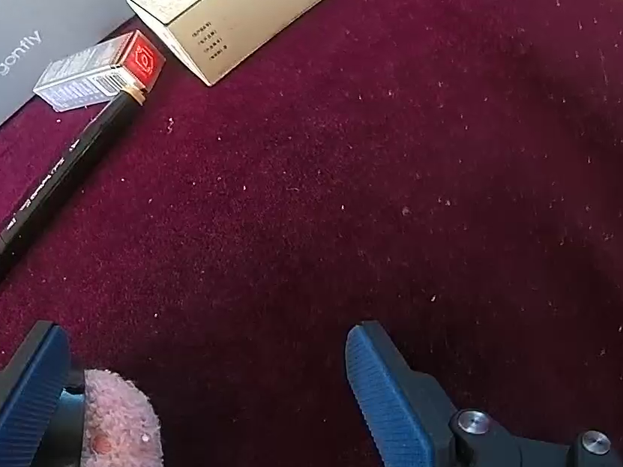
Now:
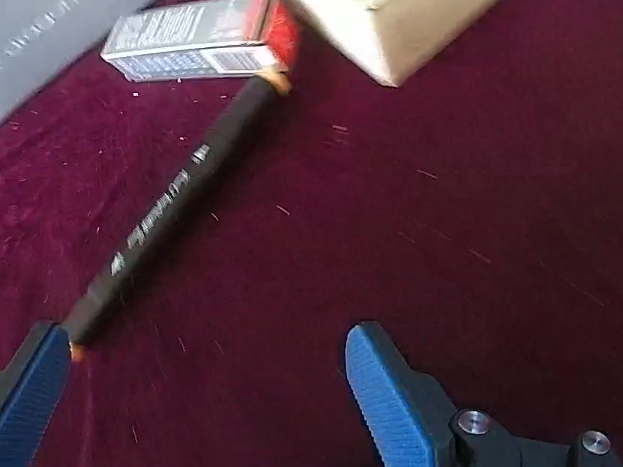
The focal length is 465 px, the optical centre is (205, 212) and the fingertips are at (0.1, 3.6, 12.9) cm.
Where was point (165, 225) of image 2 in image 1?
[45, 199]
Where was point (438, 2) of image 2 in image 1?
[226, 15]
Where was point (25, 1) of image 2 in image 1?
out of view
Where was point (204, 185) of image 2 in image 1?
[74, 170]
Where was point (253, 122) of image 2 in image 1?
[112, 124]
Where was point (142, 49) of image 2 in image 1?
[56, 81]
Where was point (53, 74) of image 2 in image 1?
[11, 113]
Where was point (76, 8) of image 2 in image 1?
[25, 58]
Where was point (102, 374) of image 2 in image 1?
out of view
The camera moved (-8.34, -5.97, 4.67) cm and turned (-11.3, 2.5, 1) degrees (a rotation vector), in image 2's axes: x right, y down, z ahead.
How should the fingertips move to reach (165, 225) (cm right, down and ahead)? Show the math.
In image 1: (45, 199)
Lens distortion: small
Corrected for the turn = (45, 199) rotated by (11.3, -2.5, -1) degrees = (16, 108)
Parallax in x = 16 − 165 = -149 px
Pixels from centre = 16 − 205 = -189 px
Depth = (focal length × move right − pixels from centre × move ahead) / parallax = (465 × (-8.34) − (-189) × 4.67) / (-149) = (-3878.1 − (-882.63)) / (-149) = -2995.47 / (-149) = 20.1 cm
Right of the camera = (x − centre x) × depth / focal length = (165 − 205) × 20.1 / 465 = -1.7 cm
Down from the camera = (y − centre y) × depth / focal length = (225 − 212) × 20.1 / 465 = 0.6 cm
Offset = (right, down, depth) − fingertips = (-1.7, 0.6, 20.1) − (0.1, 3.6, 12.9) = (-1.8, -3.0, 7.2) cm
Is that point where the fingertips would close? no
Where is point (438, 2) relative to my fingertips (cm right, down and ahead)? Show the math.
In image 1: (226, 15)
Lens distortion: too large to triangulate
Depth ≈ 14.2 cm
Right of the camera ≈ 8.5 cm
Down from the camera ≈ -7.7 cm
Offset = (right, down, depth) − fingertips = (8.5, -7.7, 14.2) − (0.1, 3.6, 12.9) = (8.4, -11.3, 1.3) cm
Is that point where the fingertips would close? no
